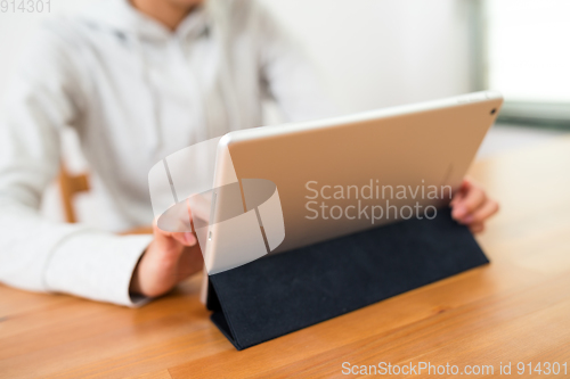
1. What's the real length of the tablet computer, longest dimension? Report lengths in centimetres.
It's 22.4 cm long.
